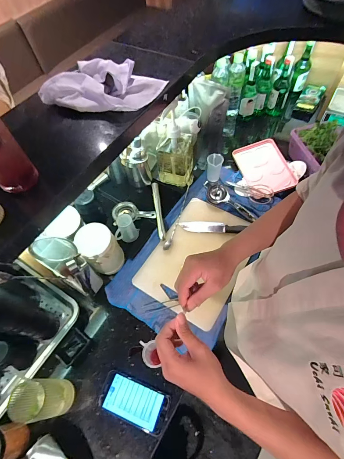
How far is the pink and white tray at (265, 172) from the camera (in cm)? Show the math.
Edges: (254, 143), (278, 193)
Real span parallel to the image plane ≈ 18.8 cm
Apparent span = √((278 − 254)² + (193 − 143)²) = 55 px
Focal length ≈ 250 px
Distance = focal length × real span ÷ apparent span = 250 × 18.8 ÷ 55 = 85.5 cm
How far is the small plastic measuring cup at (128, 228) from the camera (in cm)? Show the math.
Edges: (127, 213), (127, 243)
Real span parallel to the image plane ≈ 8.6 cm
Apparent span = 243 − 213 = 30 px
Distance = focal length × real span ÷ apparent span = 250 × 8.6 ÷ 30 = 71.7 cm
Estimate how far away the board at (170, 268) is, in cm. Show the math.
Edges: (220, 209), (160, 302)
Real span parallel to the image plane ≈ 31.8 cm
Apparent span = √((220 − 160)² + (302 − 209)²) = 111 px
Distance = focal length × real span ÷ apparent span = 250 × 31.8 ÷ 111 = 71.6 cm
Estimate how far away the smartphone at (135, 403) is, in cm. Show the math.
Edges: (105, 390), (165, 419)
Real span parallel to the image plane ≈ 14.8 cm
Apparent span = √((165 − 105)² + (419 − 390)²) = 67 px
Distance = focal length × real span ÷ apparent span = 250 × 14.8 ÷ 67 = 55.2 cm
